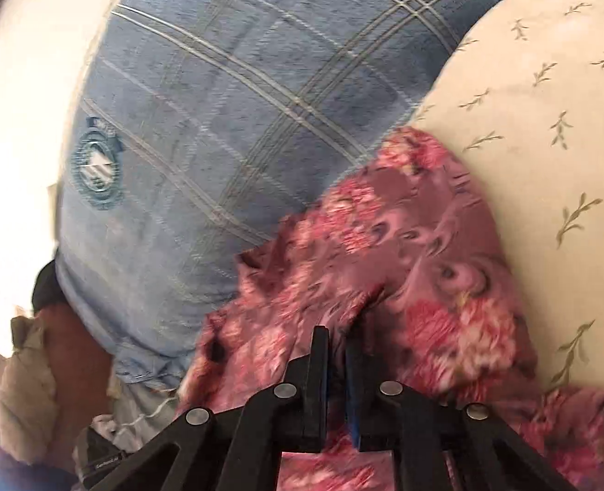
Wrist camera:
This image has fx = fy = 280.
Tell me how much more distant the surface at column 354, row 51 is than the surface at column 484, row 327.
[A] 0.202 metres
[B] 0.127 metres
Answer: [B]
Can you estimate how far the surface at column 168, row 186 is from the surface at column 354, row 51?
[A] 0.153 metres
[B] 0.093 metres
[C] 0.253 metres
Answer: [C]
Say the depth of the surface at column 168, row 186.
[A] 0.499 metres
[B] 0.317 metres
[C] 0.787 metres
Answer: [B]
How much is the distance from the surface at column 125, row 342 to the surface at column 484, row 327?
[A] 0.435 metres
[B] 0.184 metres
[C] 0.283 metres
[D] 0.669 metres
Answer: [D]
